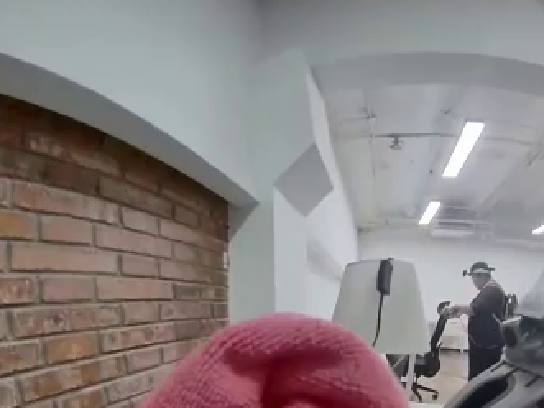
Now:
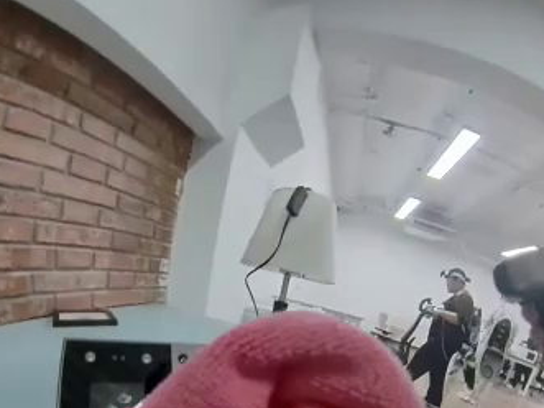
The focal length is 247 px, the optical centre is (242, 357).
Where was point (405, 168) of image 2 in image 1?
[418, 174]
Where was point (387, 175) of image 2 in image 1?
[401, 186]
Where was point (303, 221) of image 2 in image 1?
[394, 297]
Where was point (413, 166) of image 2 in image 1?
[425, 171]
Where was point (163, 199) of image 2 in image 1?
[214, 276]
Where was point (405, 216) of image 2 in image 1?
[429, 221]
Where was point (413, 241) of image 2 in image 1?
[442, 242]
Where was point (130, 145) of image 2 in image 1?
[174, 231]
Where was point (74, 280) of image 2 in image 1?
[147, 380]
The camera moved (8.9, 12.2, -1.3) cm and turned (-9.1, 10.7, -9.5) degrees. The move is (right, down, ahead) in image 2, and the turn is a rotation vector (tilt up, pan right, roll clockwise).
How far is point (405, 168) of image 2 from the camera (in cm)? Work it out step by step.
Same point in image 1: (418, 174)
Lens distortion: too large to triangulate
Estimated depth ≈ 270.0 cm
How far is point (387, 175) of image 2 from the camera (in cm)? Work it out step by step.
Same point in image 1: (401, 186)
Lens distortion: too large to triangulate
Estimated depth ≈ 307.0 cm
